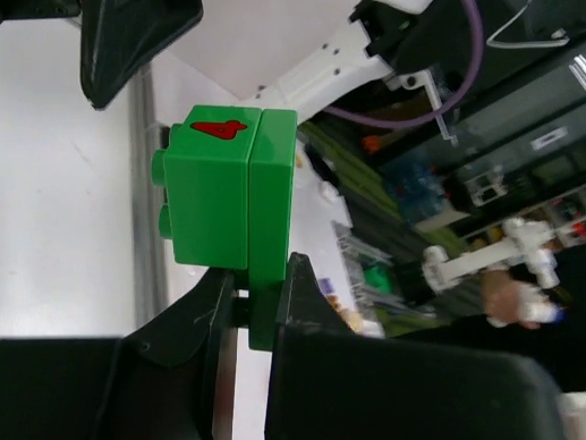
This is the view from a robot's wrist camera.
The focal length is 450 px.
Pick the farther one: the lego located at x=229, y=195 or point x=355, y=50. Reply in plain English.
Answer: Of the lego located at x=229, y=195 and point x=355, y=50, the camera is farther from point x=355, y=50.
Between point x=349, y=348 and point x=405, y=226, how far is it (metres)? A rough figure will do. Reply in plain English.
Answer: Measured in 3D, the distance from point x=405, y=226 to point x=349, y=348 is 5.0 m.
How far does the lego located at x=229, y=195 sit from point x=355, y=50 (metres)? A rough figure will do. Reply in plain English.
Answer: Straight-line distance, point x=355, y=50 to the lego located at x=229, y=195: 0.4 m.
